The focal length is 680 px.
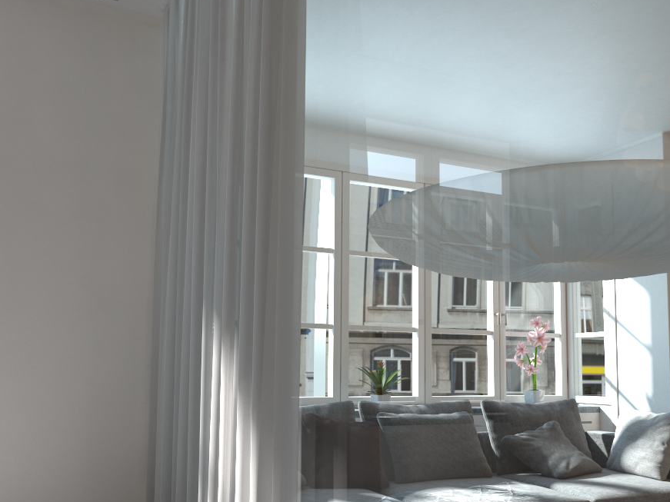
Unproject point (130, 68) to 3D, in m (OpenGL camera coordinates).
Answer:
(-0.99, 0.88, -3.37)

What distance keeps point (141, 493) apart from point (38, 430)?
1.81 ft

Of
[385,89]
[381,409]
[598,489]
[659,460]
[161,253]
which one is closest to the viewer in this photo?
[659,460]

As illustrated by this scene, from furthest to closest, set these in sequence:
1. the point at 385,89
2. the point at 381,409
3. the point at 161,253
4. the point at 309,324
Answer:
the point at 161,253
the point at 309,324
the point at 385,89
the point at 381,409

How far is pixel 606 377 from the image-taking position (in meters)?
0.89

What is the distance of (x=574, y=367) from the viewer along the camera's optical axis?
0.94 metres

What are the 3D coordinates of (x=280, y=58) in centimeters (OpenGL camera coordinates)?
(-14, 48, -177)

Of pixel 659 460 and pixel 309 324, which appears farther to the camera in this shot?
pixel 309 324

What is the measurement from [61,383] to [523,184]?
2554 millimetres

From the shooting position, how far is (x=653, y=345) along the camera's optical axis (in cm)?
83

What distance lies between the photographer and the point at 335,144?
172cm

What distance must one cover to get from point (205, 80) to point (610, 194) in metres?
1.88

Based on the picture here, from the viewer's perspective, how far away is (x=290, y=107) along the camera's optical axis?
5.71 ft

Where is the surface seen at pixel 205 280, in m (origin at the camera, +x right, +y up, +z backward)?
(-0.43, -0.10, -2.24)

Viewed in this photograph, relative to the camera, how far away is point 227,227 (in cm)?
208

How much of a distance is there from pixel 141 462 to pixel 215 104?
173cm

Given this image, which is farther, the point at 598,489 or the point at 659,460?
the point at 598,489

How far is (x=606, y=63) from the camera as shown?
948 millimetres

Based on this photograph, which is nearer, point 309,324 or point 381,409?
point 381,409

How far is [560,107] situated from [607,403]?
17.0 inches

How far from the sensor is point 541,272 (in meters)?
1.02

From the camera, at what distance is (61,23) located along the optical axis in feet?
10.7

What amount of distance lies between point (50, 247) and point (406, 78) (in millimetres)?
2213
